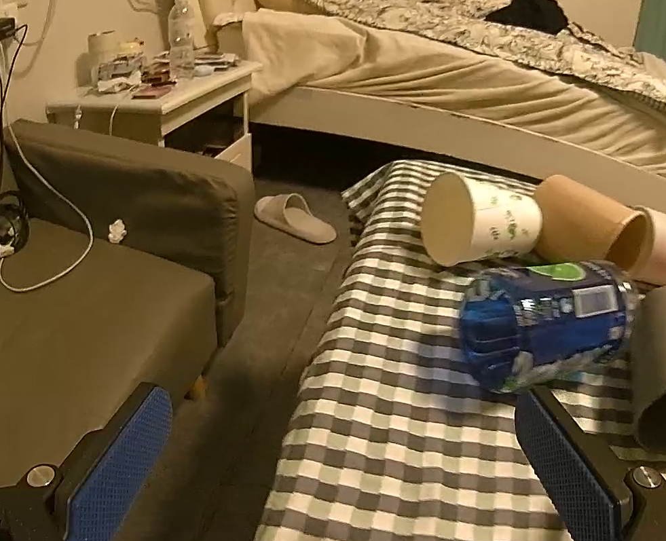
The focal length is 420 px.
(1) Distance of the spot at (559,100) from the lens, in centimetres? Just the number.
Solution: 101.2
(2) Looking at this photo, is the spot at (66,289) or the spot at (391,123) farther from where the picture was taken?
Solution: spot at (391,123)
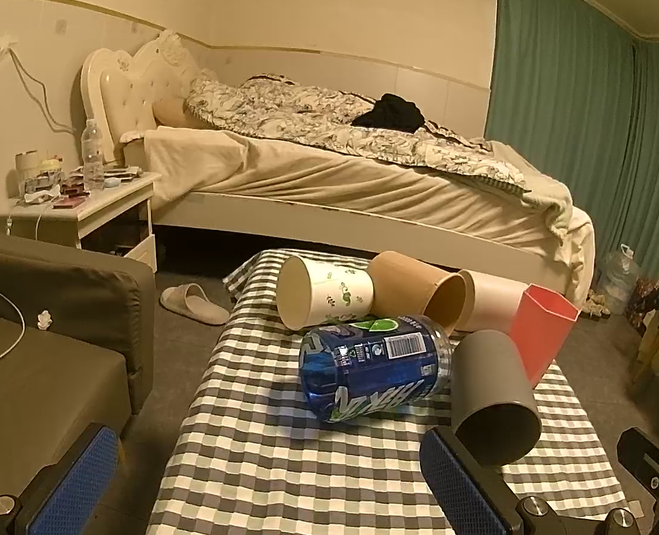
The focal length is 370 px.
(3) Distance of the spot at (137,101) from the lens, in centimetres? Just the number.
Solution: 130.4
(4) Looking at this photo, is the spot at (144,289) or the spot at (364,91) farther from where the picture was taken?
Solution: spot at (364,91)
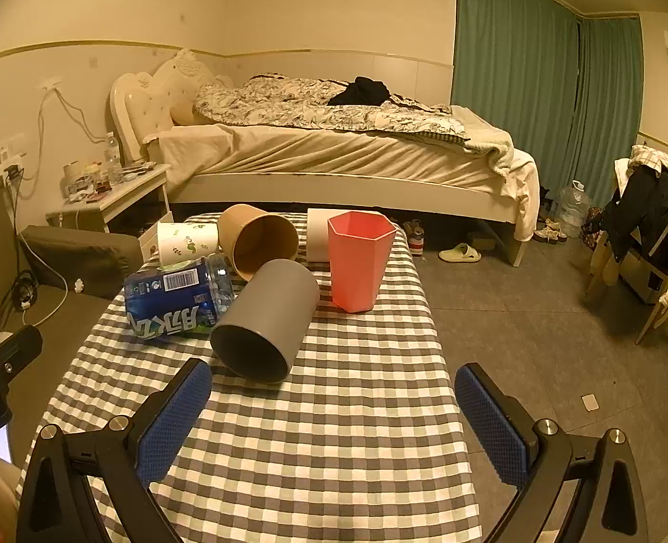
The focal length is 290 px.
(5) Distance of the spot at (427,173) from the lens, in centimetres? Just the number.
Solution: 119.5
(6) Looking at this photo, is the spot at (350,429) or the spot at (390,126) farther from where the picture was taken?
Solution: spot at (390,126)
